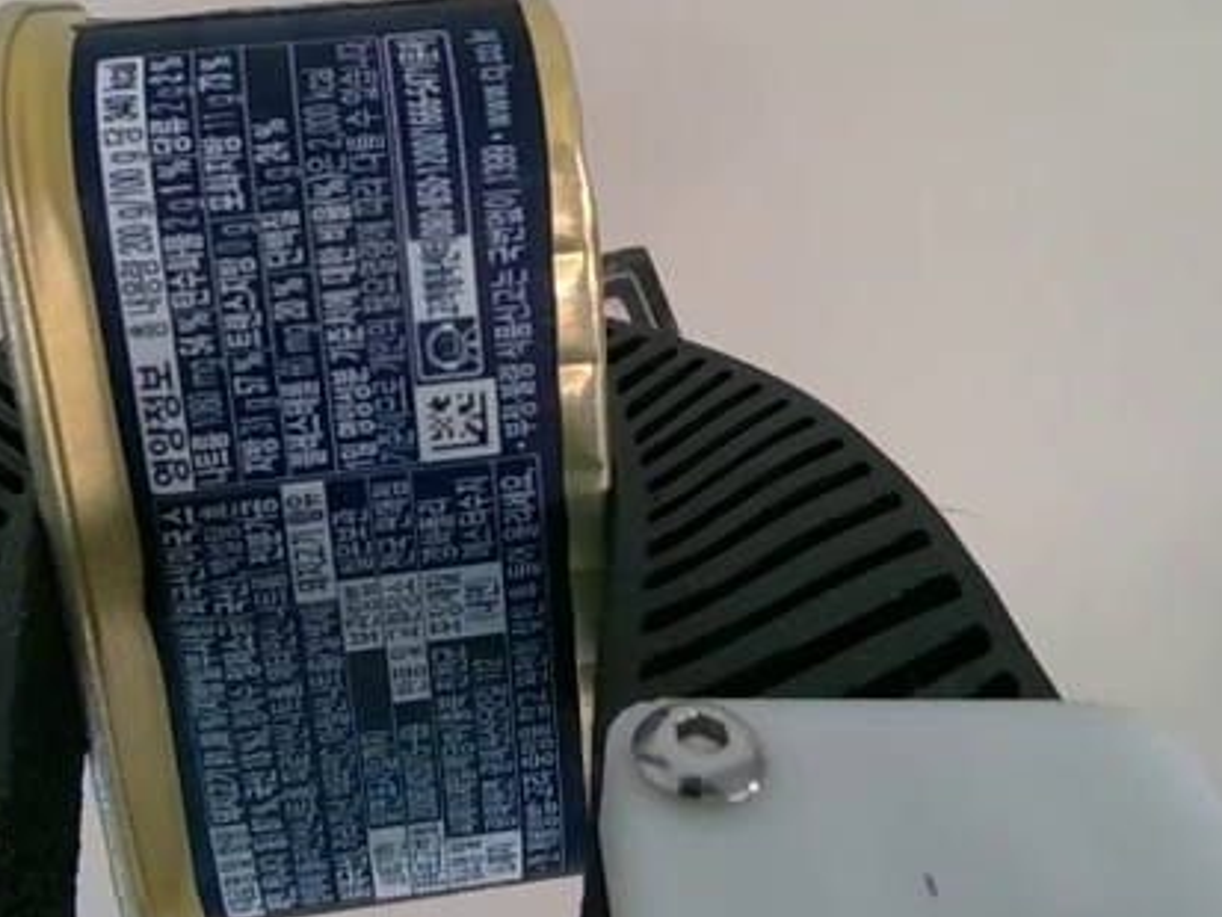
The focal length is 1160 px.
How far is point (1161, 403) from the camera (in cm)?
33.0
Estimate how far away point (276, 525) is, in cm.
9.7
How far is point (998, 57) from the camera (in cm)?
36.2
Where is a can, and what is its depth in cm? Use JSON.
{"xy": [294, 238], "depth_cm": 9.3}
